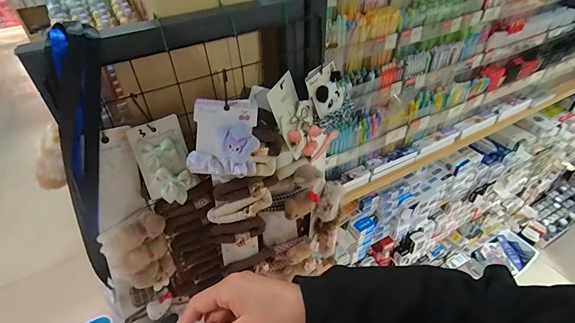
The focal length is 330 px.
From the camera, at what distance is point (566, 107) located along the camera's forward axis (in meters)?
1.287

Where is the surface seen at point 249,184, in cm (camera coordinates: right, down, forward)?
(-5.7, 3.4, 49.8)

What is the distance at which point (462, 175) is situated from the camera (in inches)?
40.99

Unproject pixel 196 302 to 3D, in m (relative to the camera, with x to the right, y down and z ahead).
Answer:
(-0.083, 0.128, 0.299)

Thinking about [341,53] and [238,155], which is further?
[341,53]

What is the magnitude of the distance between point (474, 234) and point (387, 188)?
879 mm

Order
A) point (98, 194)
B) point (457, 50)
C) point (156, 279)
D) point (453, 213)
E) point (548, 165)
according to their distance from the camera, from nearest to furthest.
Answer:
point (98, 194), point (156, 279), point (457, 50), point (453, 213), point (548, 165)

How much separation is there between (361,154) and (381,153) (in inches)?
2.53

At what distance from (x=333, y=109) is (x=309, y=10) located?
0.148 metres

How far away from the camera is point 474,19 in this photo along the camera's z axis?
0.870 m

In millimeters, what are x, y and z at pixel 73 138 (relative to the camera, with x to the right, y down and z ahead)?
(-234, -25, 361)

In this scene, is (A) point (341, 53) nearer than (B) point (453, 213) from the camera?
Yes

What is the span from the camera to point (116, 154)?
0.402 meters

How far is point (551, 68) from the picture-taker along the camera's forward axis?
3.551 feet

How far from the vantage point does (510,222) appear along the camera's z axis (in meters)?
1.648

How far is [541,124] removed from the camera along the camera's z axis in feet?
3.957

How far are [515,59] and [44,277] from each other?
2.208 m

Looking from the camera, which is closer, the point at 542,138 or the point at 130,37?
the point at 130,37

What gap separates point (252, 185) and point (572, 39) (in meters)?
1.277

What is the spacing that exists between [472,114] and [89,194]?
3.308 ft

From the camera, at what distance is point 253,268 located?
1.888ft

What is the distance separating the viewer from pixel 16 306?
155.0cm

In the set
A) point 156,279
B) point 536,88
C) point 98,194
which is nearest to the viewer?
point 98,194
